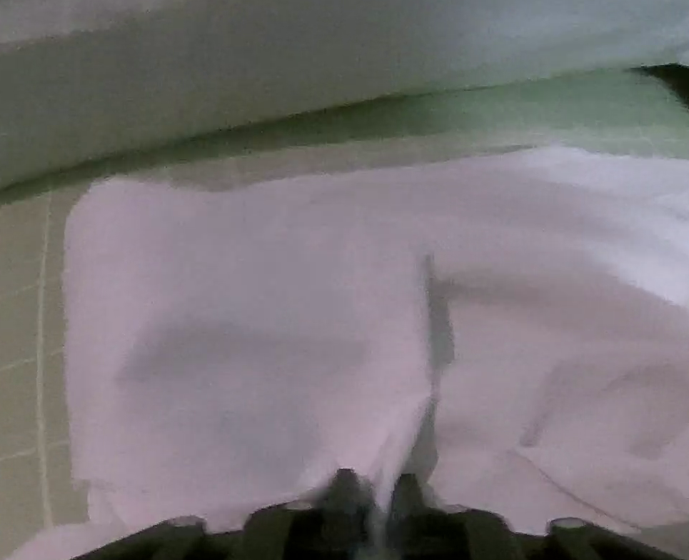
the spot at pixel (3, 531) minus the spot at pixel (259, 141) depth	-6.6 in
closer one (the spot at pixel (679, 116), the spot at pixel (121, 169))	the spot at pixel (121, 169)
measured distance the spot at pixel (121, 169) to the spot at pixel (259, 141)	3.4 in
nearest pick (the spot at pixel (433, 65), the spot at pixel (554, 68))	the spot at pixel (433, 65)
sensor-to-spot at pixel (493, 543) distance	3.2 in
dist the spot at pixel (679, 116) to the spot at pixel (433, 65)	11.9 in
